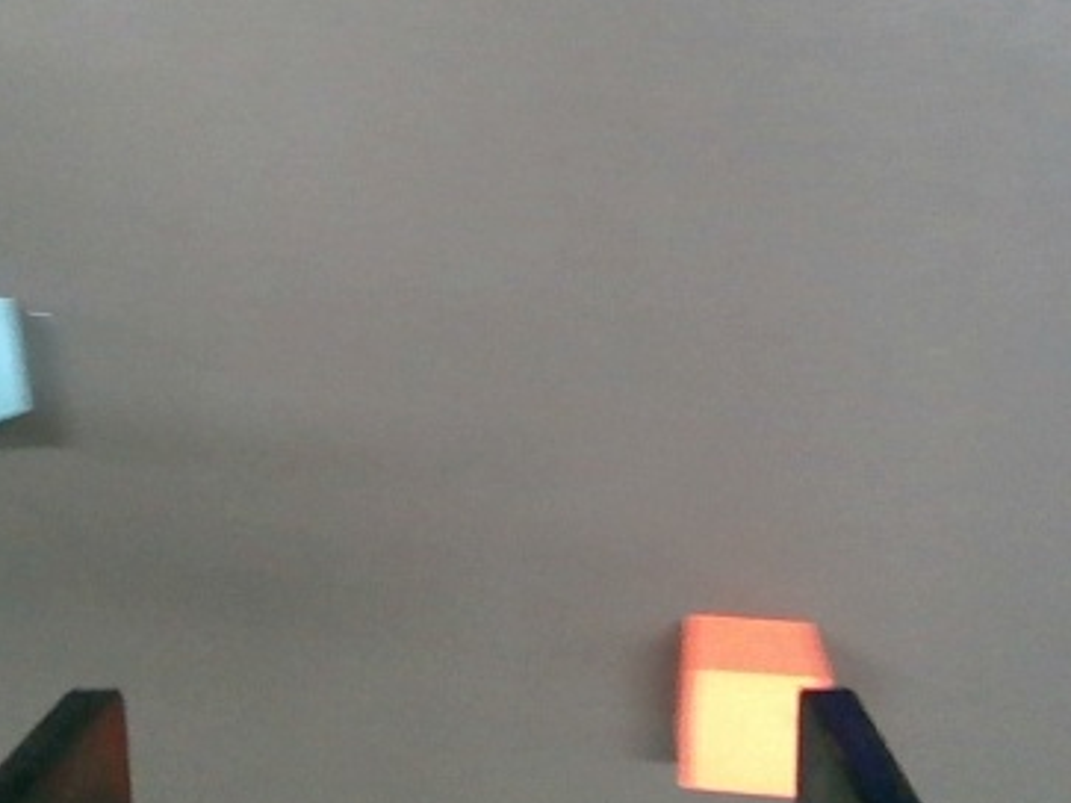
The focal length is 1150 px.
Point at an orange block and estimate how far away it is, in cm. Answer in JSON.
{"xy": [747, 668], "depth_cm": 54.7}
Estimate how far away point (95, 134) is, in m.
0.59
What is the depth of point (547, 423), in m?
0.59
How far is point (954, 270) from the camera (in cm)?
55.3
